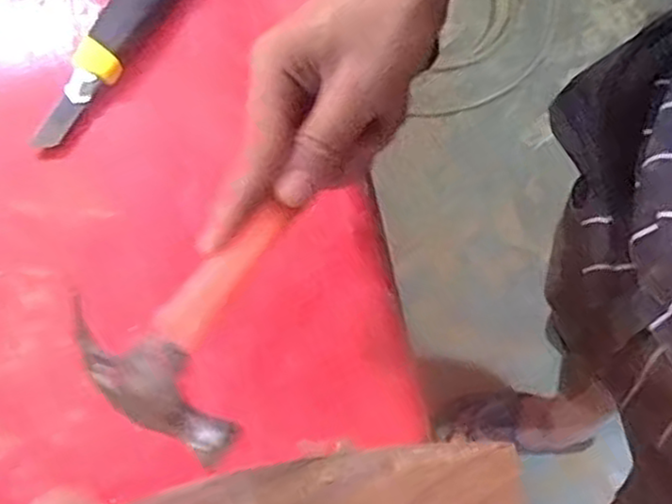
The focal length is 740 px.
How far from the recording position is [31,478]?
39.2 centimetres

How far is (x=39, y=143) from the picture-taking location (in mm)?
461

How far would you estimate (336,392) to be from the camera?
39.9 cm

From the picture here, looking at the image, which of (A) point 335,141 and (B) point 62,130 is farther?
(B) point 62,130

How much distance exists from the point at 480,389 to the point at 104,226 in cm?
96.8

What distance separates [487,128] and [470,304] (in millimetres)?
388

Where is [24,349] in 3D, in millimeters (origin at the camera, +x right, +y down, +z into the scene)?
(-172, 54, 420)

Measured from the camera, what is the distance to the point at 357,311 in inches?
16.30

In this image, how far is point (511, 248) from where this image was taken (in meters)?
1.378

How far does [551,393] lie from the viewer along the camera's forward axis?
125.5cm

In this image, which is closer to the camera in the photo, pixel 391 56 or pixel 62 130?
pixel 391 56

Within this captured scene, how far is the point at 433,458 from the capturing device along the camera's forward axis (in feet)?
1.198

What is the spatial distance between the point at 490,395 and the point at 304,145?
3.339 feet

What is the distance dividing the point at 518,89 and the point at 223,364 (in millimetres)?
1280

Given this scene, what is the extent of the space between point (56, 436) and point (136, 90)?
0.700 feet

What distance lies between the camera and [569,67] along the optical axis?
159.2cm

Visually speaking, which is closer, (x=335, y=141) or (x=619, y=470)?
(x=335, y=141)

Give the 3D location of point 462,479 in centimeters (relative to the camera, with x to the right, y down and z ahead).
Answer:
(6.2, 11.2, 36.0)

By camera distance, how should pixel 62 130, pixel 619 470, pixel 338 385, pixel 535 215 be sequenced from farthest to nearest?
pixel 535 215
pixel 619 470
pixel 62 130
pixel 338 385

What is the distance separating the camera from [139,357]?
32.3 centimetres

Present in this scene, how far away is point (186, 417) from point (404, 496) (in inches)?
4.57

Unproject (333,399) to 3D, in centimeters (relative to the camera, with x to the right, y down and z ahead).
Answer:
(-0.1, 7.9, 39.7)

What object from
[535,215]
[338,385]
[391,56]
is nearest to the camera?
[391,56]
